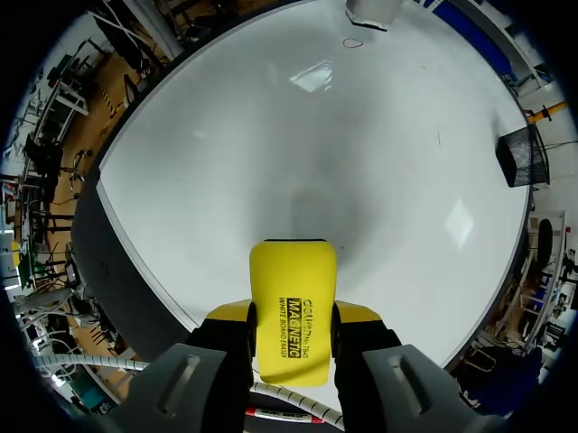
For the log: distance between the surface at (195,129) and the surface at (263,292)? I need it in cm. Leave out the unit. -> 16.8
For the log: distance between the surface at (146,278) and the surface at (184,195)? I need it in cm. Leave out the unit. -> 10.8
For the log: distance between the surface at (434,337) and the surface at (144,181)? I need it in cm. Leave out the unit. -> 39.5
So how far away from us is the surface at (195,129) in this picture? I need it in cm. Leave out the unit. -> 15.9
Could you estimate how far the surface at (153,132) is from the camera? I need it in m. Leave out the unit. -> 0.160
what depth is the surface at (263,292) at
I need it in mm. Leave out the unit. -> 98
